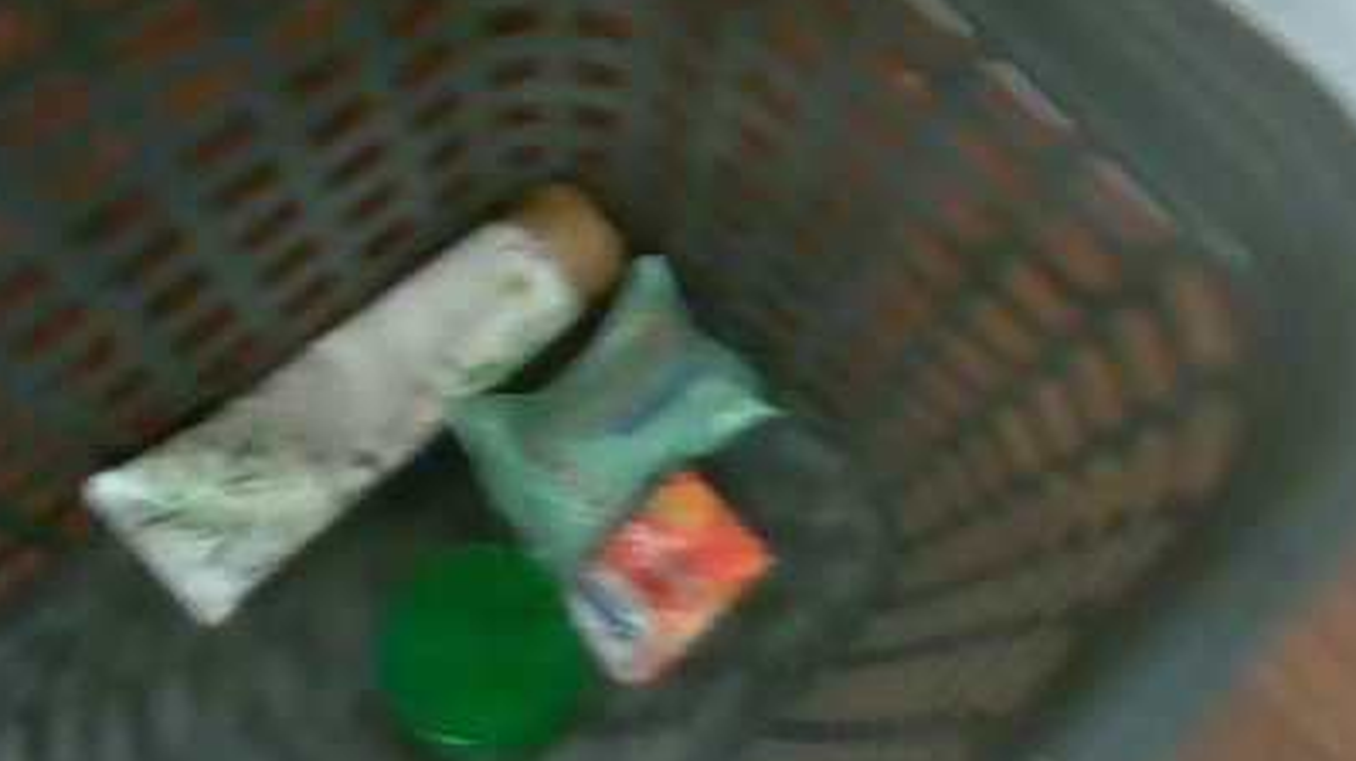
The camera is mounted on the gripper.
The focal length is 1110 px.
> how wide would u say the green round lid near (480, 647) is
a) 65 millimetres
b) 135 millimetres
a
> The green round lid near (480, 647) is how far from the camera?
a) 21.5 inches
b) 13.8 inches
b
